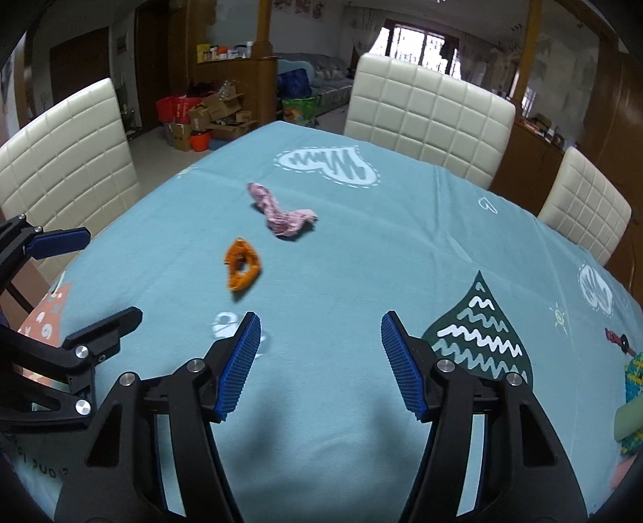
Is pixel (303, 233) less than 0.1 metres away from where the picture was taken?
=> no
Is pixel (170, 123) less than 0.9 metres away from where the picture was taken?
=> no
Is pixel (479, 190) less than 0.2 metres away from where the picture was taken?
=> no
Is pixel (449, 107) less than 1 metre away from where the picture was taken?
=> yes
